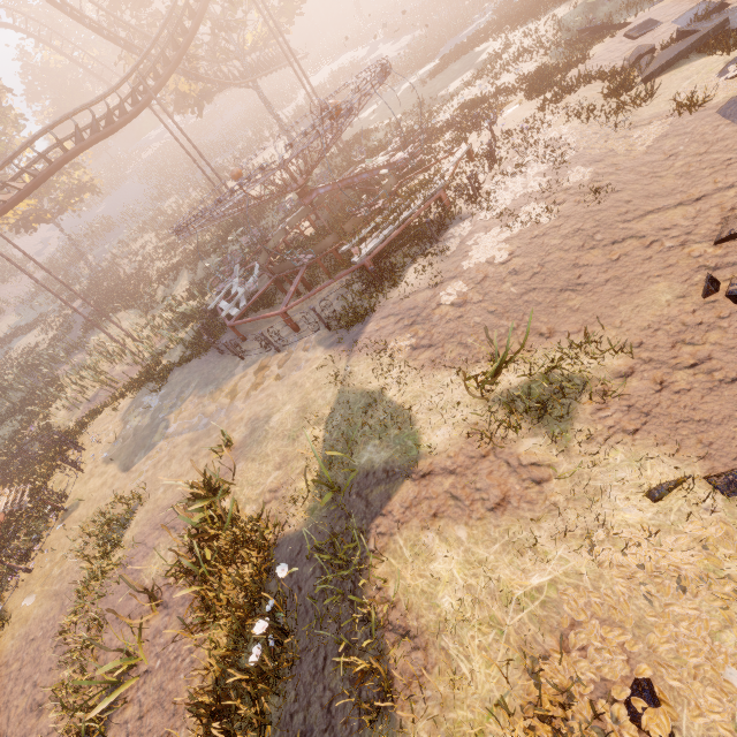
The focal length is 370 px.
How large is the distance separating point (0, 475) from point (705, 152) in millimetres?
31493

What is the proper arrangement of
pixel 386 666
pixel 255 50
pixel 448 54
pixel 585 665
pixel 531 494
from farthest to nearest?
pixel 255 50 > pixel 448 54 > pixel 531 494 > pixel 386 666 > pixel 585 665

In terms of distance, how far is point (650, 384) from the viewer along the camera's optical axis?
5023 millimetres

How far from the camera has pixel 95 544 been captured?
9.47 metres

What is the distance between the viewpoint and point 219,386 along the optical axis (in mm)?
12539

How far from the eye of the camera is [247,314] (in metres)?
16.0

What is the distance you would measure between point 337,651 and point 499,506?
9.05 ft

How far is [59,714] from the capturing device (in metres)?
6.20

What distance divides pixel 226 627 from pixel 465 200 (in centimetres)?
1132

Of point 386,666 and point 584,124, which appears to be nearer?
point 386,666

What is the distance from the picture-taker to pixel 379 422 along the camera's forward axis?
700 cm

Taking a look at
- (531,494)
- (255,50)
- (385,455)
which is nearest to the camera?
(531,494)

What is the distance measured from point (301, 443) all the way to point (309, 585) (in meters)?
2.90

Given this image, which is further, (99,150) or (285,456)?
(99,150)

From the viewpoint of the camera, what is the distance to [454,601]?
433 centimetres

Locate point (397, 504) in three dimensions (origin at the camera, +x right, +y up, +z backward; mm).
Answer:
(446, -2073, -5598)

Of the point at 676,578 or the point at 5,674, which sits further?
the point at 5,674

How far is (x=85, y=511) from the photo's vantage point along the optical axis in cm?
1151

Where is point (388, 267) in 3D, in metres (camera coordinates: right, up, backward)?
(0.60, 3.02, -11.06)

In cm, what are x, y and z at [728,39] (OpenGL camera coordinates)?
(897, 820, -919)

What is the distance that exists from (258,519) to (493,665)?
4.58 m

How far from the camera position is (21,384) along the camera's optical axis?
27.3 metres

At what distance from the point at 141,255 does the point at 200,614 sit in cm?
3961
